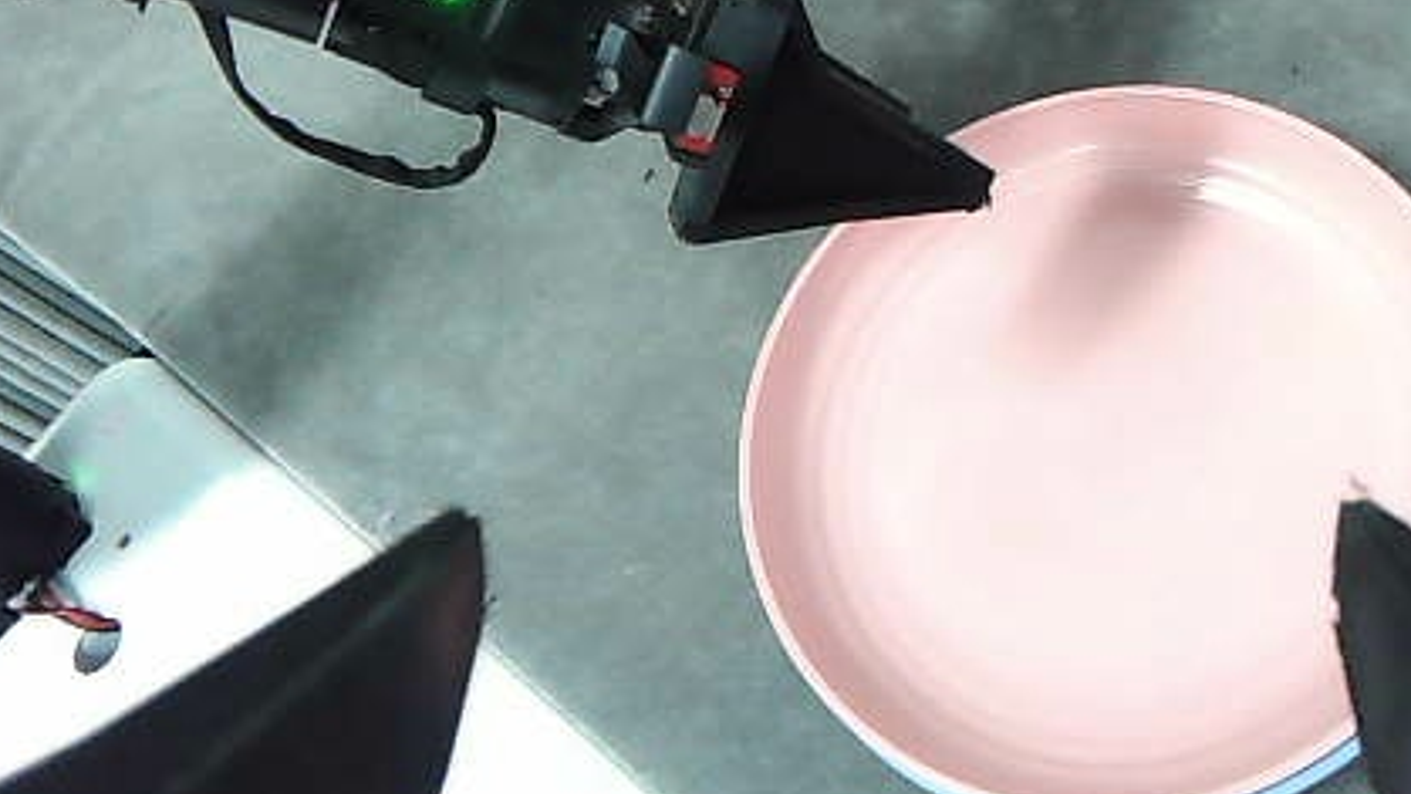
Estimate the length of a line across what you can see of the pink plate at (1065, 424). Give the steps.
Actual span ≈ 20.2 cm
Edge pixels: (886, 754), (1350, 148)
Span in the image = √((1350 - 886)² + (754 - 148)²) = 763 px
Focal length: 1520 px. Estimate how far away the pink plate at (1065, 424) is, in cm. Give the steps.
Depth = focal length · actual span / span in the image = 1520 · 20.2 / 763 = 40.2 cm
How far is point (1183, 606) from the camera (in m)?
0.391
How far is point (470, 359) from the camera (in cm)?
53.1
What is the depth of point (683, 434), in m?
0.484
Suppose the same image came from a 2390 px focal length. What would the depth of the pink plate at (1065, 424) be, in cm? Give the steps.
Depth = focal length · actual span / span in the image = 2390 · 20.2 / 763 = 63.3 cm
